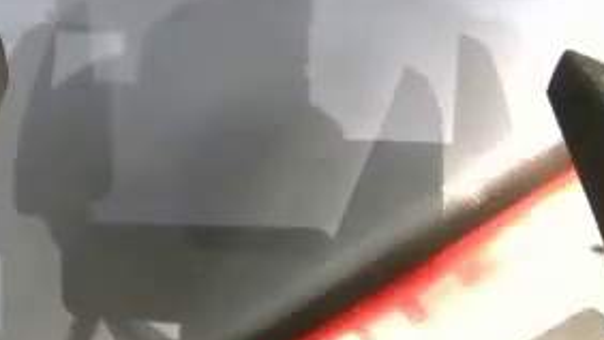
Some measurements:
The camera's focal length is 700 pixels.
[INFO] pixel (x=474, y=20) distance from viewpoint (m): 0.174
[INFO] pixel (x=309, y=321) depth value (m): 0.169
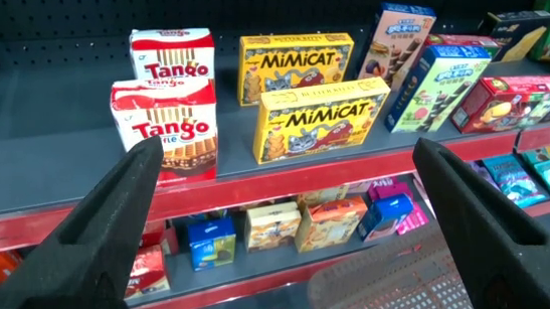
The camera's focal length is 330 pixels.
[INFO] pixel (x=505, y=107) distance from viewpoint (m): 0.535
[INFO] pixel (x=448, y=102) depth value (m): 0.512
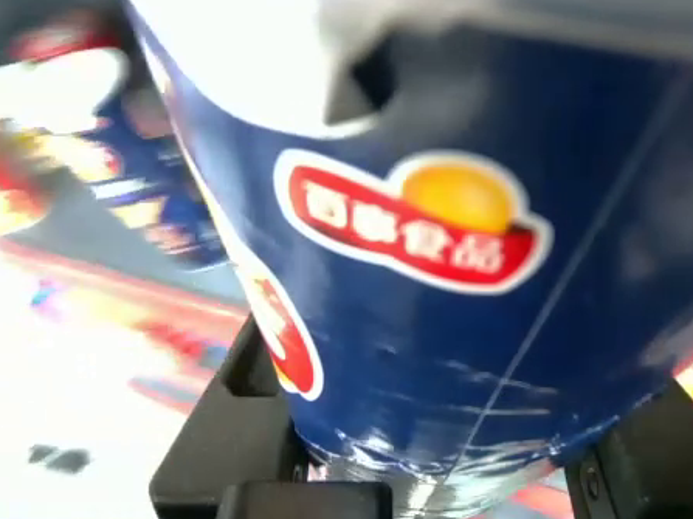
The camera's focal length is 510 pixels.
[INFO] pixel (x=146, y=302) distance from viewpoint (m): 0.518
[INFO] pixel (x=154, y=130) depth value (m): 0.426
